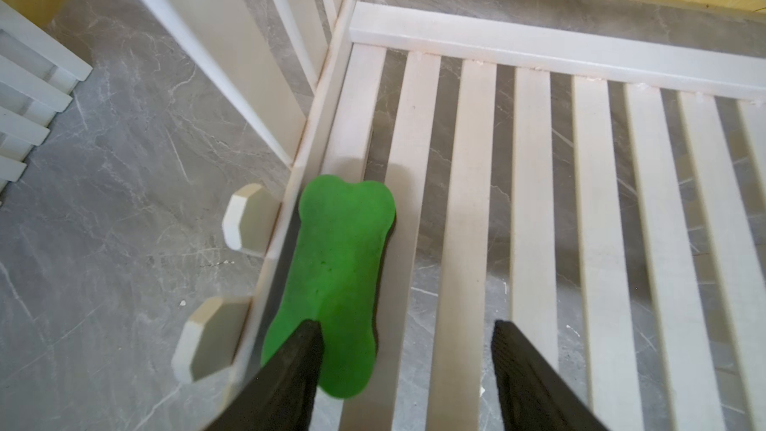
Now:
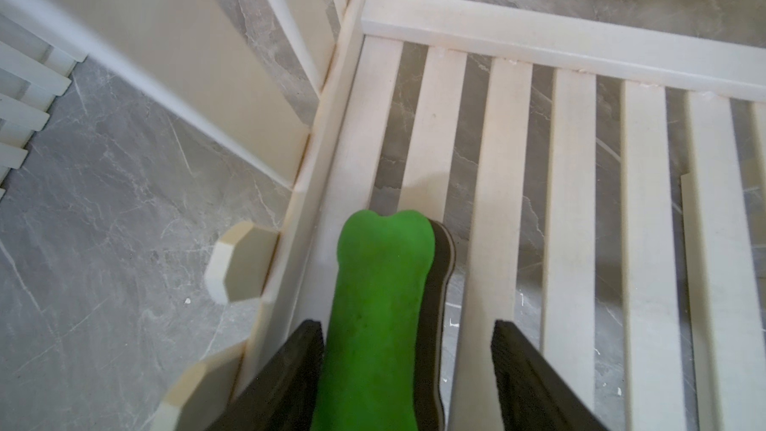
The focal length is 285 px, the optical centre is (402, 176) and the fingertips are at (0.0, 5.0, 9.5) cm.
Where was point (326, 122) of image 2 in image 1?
[320, 112]
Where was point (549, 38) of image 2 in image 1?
[509, 41]
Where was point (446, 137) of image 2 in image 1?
[422, 124]
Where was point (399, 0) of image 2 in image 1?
[382, 13]
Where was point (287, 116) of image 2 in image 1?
[285, 96]
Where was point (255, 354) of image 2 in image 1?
[260, 308]
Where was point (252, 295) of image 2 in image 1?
[260, 250]
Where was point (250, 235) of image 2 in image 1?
[260, 193]
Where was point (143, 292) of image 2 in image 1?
[138, 296]
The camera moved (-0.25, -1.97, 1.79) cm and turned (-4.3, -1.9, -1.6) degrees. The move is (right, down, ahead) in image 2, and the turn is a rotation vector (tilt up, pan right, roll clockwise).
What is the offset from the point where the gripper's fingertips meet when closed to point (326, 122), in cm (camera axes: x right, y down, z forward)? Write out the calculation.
In image 1: (320, 112)
Lens distortion: small
Corrected for the turn = (320, 112) rotated by (4.3, 1.9, 1.6) degrees = (331, 88)
Parallax in y = 88 - 122 = -34 px
Pixels from centre = 88 - 176 = -88 px
Depth = (focal length * move down - pixels from centre * move ahead) / parallax = (285 * (-1.97) - (-88) * 1.79) / (-34) = (-561.45 - (-157.52)) / (-34) = -403.93 / (-34) = 11.9 cm
Right of the camera ≈ -3.2 cm
Down from the camera ≈ -2.1 cm
From the fingertips = (right, down, depth) - fingertips = (-3.2, -2.1, 11.9) - (0.0, 5.0, 9.5) = (-3.2, -7.1, 2.4) cm
Would the fingertips close on that exact spot? no
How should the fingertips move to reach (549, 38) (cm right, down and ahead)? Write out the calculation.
In image 1: (509, 41)
Lens distortion: small, but non-square pixels can throw off triangulation
Depth ≈ 13.6 cm
Right of the camera ≈ 7.0 cm
Down from the camera ≈ -6.2 cm
From the fingertips = (right, down, depth) - fingertips = (7.0, -6.2, 13.6) - (0.0, 5.0, 9.5) = (7.0, -11.2, 4.1) cm
Would the fingertips close on that exact spot? no
